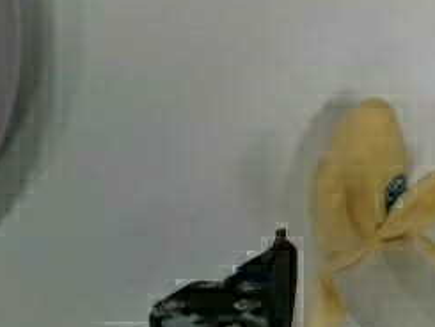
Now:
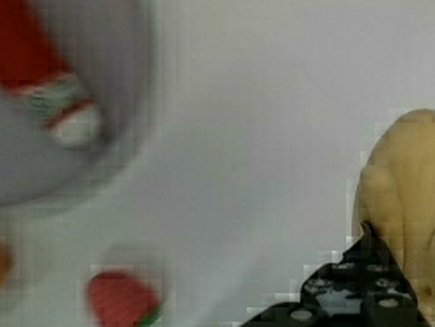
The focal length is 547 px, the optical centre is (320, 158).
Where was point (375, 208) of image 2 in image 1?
moved
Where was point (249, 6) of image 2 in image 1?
out of view
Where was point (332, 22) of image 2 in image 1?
out of view
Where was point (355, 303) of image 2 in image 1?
on the gripper
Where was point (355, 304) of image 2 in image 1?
on the gripper
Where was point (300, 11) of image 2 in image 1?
out of view
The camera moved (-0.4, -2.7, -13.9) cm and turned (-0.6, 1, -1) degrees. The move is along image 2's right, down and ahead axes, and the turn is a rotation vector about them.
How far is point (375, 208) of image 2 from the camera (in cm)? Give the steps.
In image 1: it moved, so can't triangulate
Depth by eye ≈ 16.9 cm
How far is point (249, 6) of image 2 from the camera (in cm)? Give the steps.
In image 1: out of view, so can't triangulate
Depth by eye ≈ 34.7 cm
